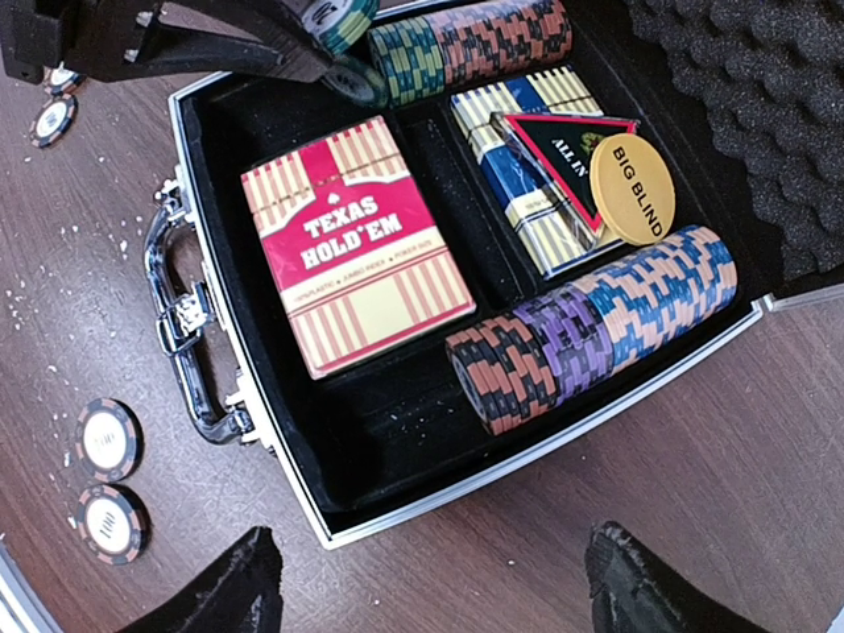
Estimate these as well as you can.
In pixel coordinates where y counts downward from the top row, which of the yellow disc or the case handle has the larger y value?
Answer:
the case handle
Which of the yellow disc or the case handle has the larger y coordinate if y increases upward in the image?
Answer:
the yellow disc
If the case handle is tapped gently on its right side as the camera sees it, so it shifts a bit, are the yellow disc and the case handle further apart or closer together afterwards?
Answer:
further apart
